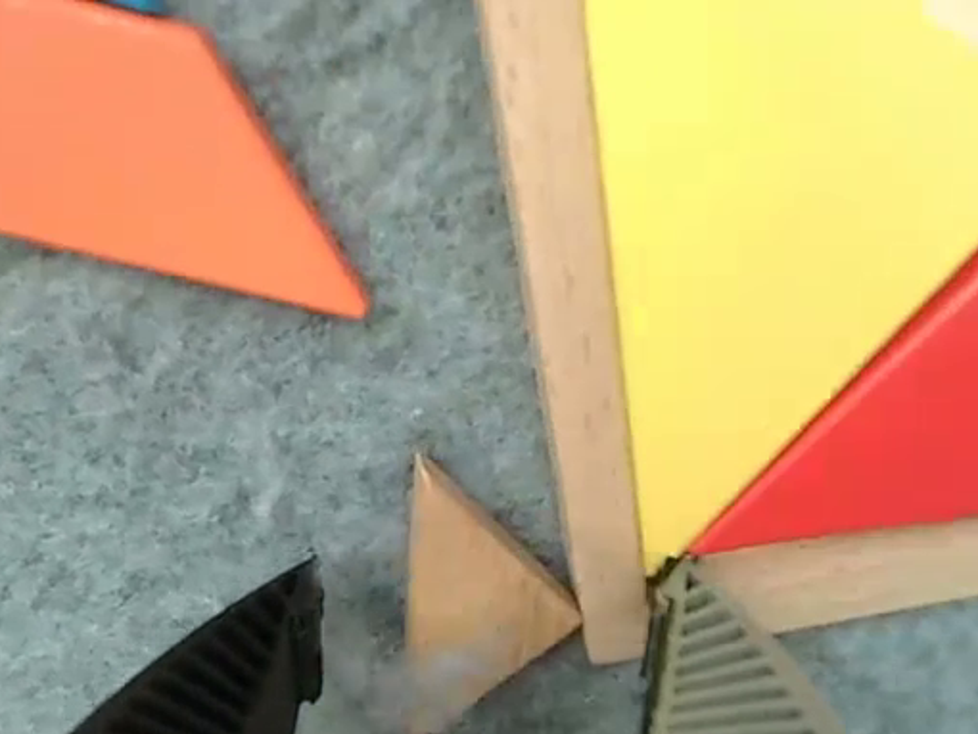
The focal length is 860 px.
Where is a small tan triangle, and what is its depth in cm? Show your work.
Position in the image: (470, 596)
Endpoints: (407, 596), (572, 596)
Size in the image = 572 - 407 = 165 px
Real size ~ 2.3 cm
Depth = focal length * real size / size in the image = 860 * 2.3 / 165 = 12.0 cm
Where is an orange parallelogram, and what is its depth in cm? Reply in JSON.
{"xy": [85, 135], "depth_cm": 8.9}
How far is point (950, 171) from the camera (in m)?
0.090
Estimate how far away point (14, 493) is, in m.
0.118
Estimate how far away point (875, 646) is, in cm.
13.1
